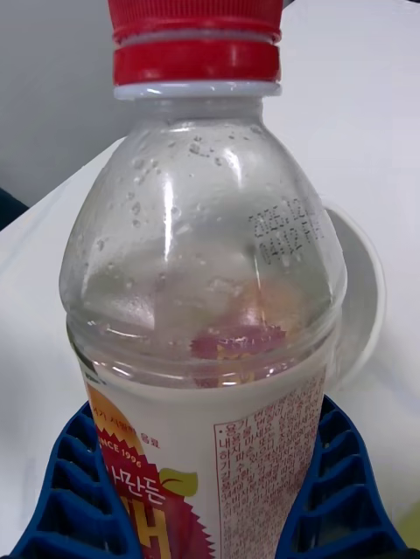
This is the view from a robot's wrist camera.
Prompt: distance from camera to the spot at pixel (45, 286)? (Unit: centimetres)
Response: 64.2 cm.

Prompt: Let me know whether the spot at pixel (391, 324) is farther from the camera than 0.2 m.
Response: Yes.

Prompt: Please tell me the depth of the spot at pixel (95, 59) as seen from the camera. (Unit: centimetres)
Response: 74.0 cm.

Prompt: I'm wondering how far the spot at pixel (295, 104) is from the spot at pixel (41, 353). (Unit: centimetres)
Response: 65.7 cm.

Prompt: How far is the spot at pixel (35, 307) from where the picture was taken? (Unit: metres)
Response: 0.624 m.

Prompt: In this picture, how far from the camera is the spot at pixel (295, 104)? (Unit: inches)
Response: 26.3 in.

